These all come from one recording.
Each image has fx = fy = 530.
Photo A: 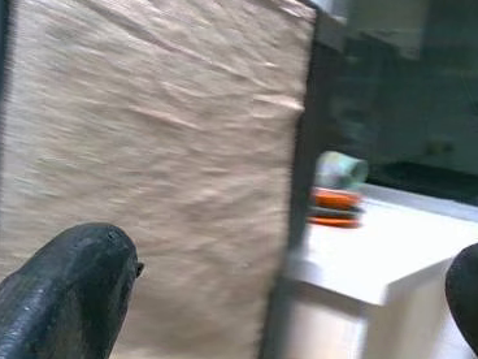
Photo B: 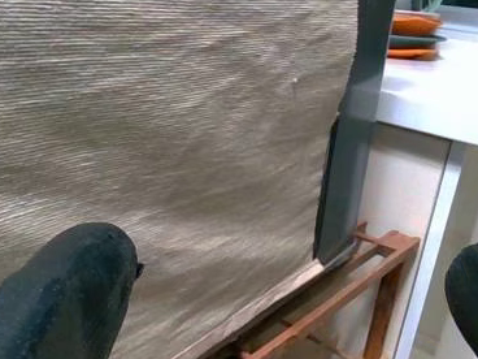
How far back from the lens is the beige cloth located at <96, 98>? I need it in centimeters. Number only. 23.2
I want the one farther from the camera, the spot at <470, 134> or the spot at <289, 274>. spot at <470, 134>
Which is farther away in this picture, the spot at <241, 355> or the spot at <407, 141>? spot at <407, 141>
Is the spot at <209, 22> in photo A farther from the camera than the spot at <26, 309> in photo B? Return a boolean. true
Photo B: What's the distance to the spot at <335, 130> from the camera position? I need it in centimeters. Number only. 40.4
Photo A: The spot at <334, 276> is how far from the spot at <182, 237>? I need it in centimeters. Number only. 35.8
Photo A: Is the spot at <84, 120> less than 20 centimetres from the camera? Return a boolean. false
